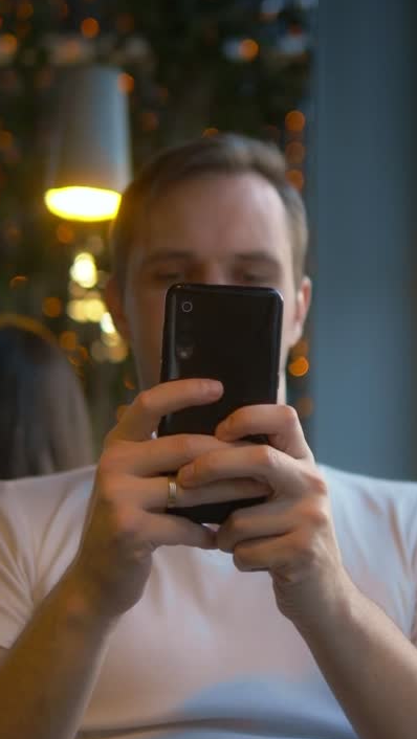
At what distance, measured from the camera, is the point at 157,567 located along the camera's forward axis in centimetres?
132

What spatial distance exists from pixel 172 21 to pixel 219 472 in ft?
13.1

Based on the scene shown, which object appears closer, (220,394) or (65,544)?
(220,394)

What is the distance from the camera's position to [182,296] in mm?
1069

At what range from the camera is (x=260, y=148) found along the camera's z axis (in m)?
1.57

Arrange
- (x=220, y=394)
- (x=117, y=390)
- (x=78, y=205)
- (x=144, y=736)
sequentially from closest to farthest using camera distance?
(x=220, y=394), (x=144, y=736), (x=78, y=205), (x=117, y=390)

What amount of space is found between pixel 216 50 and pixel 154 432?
3.79 m

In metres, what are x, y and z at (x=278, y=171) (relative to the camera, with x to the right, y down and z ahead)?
(0.09, -0.24, 1.57)

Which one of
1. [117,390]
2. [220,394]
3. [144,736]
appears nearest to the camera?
[220,394]

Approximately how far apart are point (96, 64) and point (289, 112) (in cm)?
131

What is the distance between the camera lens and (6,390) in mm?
2134

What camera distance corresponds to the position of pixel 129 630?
128 centimetres

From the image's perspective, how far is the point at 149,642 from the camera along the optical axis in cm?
127

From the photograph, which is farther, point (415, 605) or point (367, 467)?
point (367, 467)

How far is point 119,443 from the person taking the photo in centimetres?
102

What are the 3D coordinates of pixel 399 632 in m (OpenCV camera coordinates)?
(0.17, 0.23, 1.12)

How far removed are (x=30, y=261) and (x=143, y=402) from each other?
3873 mm

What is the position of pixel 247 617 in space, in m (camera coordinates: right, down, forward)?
(0.04, 0.25, 1.29)

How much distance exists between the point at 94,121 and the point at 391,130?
970 millimetres

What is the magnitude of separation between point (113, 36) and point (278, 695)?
3861 millimetres

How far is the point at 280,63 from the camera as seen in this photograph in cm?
487

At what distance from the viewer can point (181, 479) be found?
1.00 meters
